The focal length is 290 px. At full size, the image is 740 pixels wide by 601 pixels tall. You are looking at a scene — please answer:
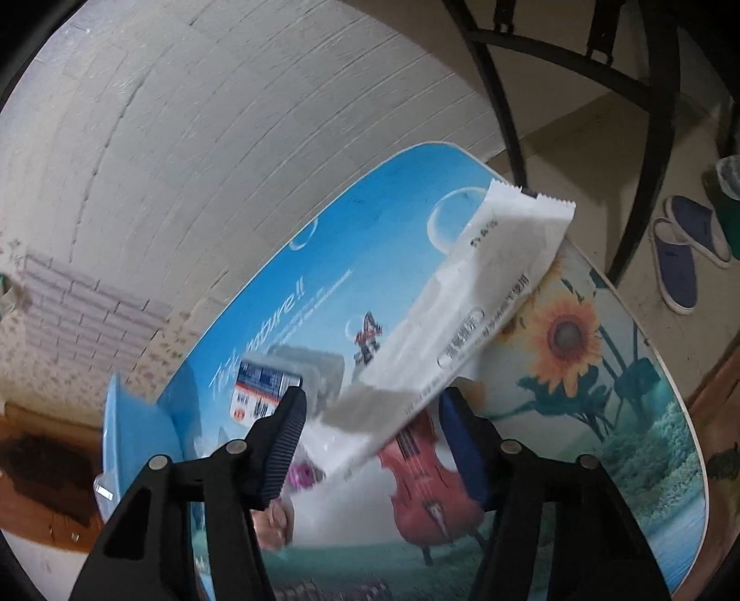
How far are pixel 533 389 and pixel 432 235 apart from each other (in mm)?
103

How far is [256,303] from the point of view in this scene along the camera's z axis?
0.805ft

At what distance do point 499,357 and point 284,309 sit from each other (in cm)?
16.3

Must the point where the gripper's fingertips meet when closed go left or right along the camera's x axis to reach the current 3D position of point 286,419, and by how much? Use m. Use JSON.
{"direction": "left", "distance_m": 0.031}

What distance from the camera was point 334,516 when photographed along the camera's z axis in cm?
13.5

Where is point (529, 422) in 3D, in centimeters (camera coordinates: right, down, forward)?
(6.8, 4.5, 10.1)

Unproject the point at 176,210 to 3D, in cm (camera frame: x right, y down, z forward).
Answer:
(-46.1, -25.6, 52.1)

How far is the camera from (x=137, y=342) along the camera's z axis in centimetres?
80.5

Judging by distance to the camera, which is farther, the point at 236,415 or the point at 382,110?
the point at 382,110

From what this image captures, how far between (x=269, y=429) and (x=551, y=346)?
0.118 m

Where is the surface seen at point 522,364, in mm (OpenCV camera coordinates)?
(67, 21, 112)

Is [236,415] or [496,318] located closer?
[496,318]

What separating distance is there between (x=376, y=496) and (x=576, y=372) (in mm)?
114

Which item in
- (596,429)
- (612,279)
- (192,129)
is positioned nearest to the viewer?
(596,429)

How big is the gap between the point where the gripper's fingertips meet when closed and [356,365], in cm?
3.5

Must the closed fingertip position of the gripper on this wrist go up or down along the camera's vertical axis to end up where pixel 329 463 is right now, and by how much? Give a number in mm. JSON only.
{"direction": "down", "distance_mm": 35}

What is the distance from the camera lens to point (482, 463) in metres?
0.068

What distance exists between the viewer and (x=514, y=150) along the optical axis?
565 mm

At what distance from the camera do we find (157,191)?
1.506 feet

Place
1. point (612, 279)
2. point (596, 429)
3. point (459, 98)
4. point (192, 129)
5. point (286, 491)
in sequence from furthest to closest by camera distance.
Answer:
point (459, 98)
point (612, 279)
point (192, 129)
point (286, 491)
point (596, 429)

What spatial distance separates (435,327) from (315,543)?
152mm

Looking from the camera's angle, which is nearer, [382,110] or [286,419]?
[286,419]

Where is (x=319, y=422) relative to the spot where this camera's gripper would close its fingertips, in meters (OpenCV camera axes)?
(-0.026, 0.015, 0.002)

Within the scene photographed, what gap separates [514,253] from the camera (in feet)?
0.388

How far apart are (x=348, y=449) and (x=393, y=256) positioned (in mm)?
114

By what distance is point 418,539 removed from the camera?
10.6 cm

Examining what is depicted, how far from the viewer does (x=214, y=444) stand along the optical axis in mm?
223
